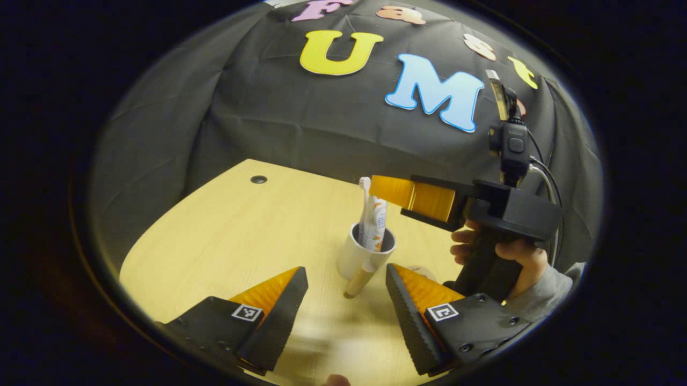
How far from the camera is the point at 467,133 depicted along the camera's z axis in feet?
1.701

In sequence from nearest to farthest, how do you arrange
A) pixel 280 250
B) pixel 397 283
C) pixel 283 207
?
pixel 397 283, pixel 280 250, pixel 283 207

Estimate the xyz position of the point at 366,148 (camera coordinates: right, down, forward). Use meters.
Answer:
(0.088, -0.216, 0.636)

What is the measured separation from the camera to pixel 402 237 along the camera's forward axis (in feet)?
1.507

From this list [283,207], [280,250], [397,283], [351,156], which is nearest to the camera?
[397,283]

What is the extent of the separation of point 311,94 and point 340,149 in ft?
0.916

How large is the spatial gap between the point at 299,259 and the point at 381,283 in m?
0.177

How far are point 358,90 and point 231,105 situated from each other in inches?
22.50

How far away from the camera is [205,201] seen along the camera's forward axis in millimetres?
358

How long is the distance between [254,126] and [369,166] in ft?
1.770

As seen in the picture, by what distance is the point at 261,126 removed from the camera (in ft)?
2.027

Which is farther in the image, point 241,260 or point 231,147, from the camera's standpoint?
point 231,147

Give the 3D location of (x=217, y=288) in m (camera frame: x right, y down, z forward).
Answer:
(-0.210, 0.172, 0.185)

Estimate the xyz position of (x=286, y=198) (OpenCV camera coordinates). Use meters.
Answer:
(-0.170, 0.003, 0.491)

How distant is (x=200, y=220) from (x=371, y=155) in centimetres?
62.1

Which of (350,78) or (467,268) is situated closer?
(467,268)

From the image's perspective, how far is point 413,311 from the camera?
7.0 cm

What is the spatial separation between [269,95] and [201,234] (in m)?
0.628

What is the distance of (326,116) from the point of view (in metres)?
0.585

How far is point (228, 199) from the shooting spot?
1.311 ft

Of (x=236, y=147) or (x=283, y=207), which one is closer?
(x=283, y=207)

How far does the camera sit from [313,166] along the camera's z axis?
2.287 ft

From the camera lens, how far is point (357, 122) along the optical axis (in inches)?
23.20
